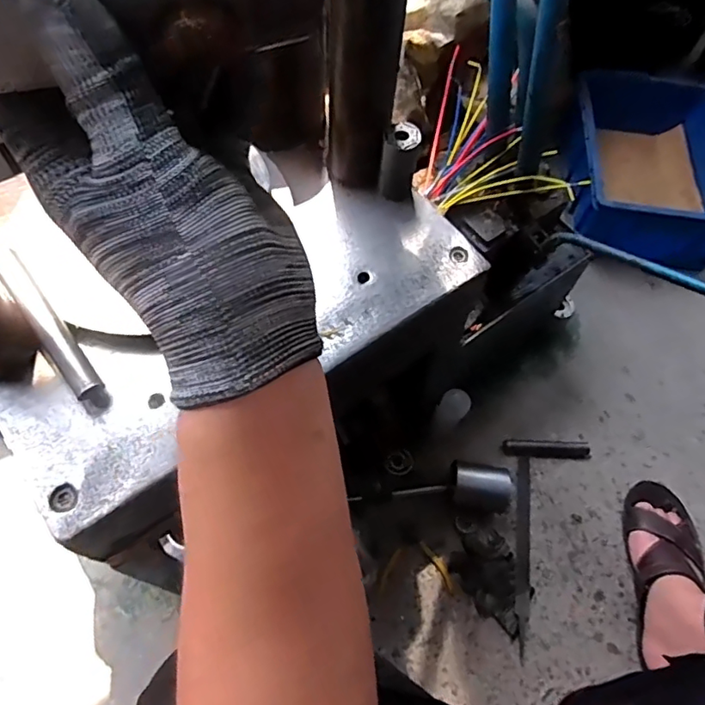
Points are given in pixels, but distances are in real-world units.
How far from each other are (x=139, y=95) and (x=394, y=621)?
2.603 feet

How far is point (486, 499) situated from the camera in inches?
33.37

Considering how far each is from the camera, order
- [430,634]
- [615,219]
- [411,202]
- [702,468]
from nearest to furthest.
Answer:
[411,202], [430,634], [702,468], [615,219]

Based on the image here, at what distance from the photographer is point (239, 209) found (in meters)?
0.190

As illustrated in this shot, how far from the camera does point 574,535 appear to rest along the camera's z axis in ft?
2.879

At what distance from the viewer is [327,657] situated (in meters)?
0.257

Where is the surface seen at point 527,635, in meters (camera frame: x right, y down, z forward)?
(0.255, 0.412, 0.802)

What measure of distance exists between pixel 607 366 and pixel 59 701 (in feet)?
3.425

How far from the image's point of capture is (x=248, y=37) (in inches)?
8.08

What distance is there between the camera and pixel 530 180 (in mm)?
683

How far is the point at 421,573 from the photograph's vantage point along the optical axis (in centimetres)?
83.8

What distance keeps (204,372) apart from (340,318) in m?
0.335

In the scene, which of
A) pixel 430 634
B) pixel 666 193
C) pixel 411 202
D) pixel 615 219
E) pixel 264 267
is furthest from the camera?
pixel 666 193

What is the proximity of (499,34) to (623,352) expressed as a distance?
2.219 feet

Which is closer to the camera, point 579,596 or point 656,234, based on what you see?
point 579,596

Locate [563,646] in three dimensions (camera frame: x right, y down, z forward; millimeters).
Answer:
(306, 426, 798)

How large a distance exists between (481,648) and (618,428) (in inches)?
17.44

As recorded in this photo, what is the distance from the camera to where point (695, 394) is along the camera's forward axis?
3.371ft

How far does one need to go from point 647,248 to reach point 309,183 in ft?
2.751

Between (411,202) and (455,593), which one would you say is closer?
(411,202)

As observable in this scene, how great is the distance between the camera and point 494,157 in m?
0.703

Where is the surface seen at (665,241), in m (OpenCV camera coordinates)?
(0.623, -0.222, 1.097)

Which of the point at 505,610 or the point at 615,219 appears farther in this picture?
the point at 615,219
